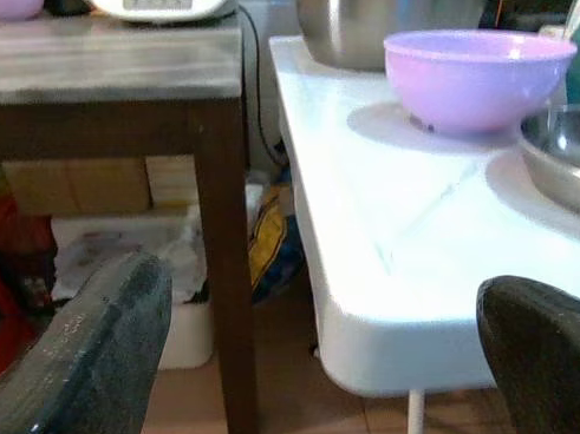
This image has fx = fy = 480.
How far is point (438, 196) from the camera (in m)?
0.29
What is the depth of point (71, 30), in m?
0.84
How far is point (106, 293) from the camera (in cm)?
7.8
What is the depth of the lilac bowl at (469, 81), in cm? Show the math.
Actual span ≈ 12.2 cm
Edge pixels: (389, 81), (560, 81)
Span in the image = 560 - 389 = 171 px
Depth = focal length * actual span / span in the image = 480 * 12.2 / 171 = 34.2 cm
